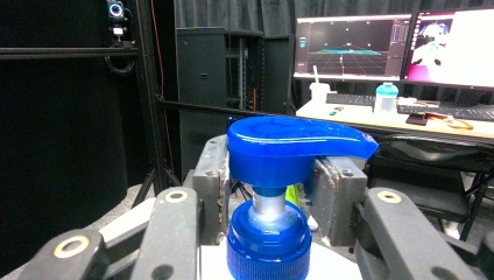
I need the 3D location of the blue pump in the camera's coordinate frame (x right, y down, z forward). What is it in cm? (0.4, 0.5, 8.4)
In the camera's frame, with x right, y down, z forward, what is the (x, y, z) position of the bottle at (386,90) in cm? (61.3, -21.6, 110.6)
